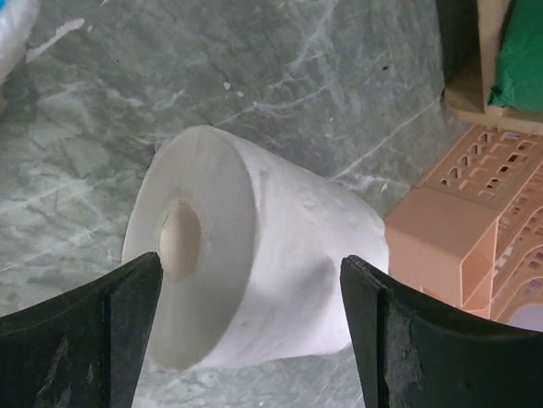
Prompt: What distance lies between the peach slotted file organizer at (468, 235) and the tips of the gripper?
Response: 0.261 m in a straight line.

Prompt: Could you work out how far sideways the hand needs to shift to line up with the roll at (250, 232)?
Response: From here, 0.002 m left.

